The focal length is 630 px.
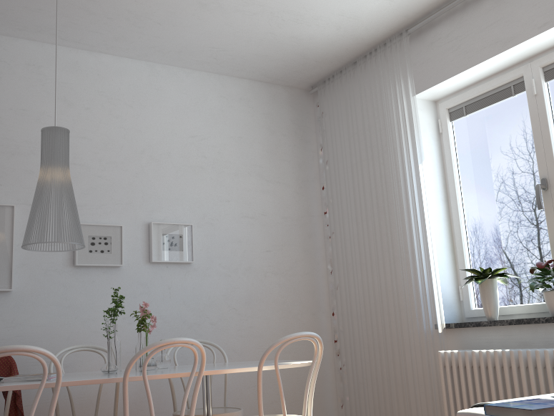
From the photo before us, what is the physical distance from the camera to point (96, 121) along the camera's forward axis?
425 cm

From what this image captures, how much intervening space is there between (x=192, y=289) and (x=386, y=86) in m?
1.95

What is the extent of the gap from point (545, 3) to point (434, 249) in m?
1.53

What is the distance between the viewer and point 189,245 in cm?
439

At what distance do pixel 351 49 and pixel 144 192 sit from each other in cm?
181

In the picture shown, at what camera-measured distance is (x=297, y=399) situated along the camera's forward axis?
465 centimetres

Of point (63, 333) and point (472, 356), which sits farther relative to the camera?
point (63, 333)

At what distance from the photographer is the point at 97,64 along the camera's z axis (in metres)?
4.34

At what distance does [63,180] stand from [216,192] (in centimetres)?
175

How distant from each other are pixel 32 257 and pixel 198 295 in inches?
45.2

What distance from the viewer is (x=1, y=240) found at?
3.72 m

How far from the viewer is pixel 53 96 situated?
162 inches

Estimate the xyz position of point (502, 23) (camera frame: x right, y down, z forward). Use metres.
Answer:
(1.31, -1.07, 3.75)

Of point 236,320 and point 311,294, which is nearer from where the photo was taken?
point 236,320

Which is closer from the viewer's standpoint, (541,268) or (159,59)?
(541,268)

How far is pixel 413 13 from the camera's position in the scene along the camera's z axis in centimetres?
415

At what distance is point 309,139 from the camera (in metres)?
5.22

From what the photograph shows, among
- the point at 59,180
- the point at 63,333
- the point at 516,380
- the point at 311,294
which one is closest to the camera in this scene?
the point at 59,180

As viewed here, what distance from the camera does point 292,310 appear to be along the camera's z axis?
4786mm

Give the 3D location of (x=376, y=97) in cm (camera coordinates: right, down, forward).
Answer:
(70, -78, 451)

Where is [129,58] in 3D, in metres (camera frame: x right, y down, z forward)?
(-1.06, -1.07, 4.48)

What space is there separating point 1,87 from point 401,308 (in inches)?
116

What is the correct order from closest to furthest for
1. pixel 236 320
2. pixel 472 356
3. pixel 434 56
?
1. pixel 472 356
2. pixel 434 56
3. pixel 236 320
